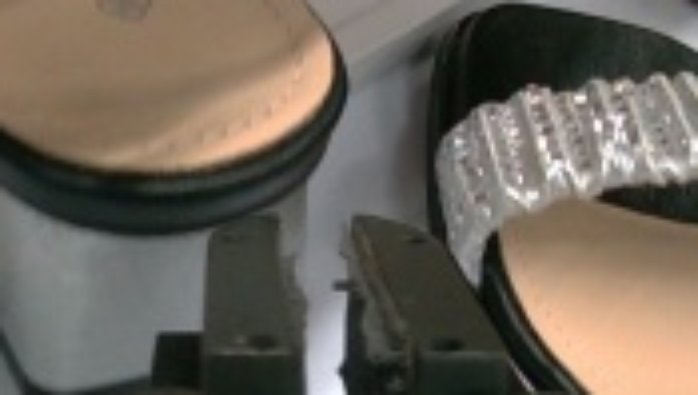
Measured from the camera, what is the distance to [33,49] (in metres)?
0.114

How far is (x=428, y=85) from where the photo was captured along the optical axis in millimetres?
216

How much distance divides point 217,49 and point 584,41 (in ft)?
0.379

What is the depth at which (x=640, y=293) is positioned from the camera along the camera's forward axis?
169 millimetres

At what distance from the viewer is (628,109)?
0.528ft

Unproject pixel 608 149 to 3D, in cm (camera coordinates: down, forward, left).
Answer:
(-0.8, 15.6, -4.4)

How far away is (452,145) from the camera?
0.175 metres

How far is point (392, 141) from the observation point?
202 millimetres

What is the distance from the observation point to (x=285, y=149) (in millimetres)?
104

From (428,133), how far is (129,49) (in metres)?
0.089

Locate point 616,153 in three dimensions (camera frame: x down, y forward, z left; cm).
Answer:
(-0.7, 15.5, -4.5)

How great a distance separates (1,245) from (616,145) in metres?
0.103

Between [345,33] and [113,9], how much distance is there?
9.5 cm

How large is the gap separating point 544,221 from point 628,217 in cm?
1.9

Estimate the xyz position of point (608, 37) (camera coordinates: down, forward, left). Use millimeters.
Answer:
(-35, 208, -58)

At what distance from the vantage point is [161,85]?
119mm

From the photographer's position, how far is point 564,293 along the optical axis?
0.165 m
